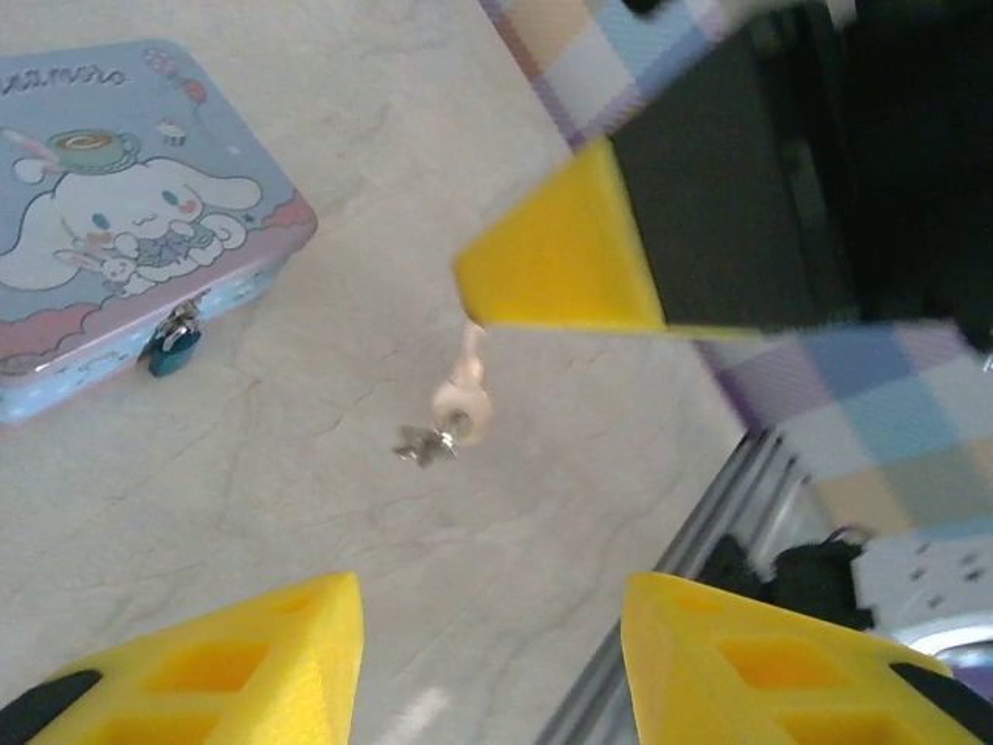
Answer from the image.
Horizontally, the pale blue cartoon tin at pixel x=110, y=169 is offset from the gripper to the left.
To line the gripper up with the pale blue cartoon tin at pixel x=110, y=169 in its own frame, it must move 3.6 cm up.
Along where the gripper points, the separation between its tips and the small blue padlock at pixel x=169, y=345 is 21.1 cm.
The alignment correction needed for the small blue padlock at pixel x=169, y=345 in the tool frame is 15.9 cm left and 4.7 cm down.
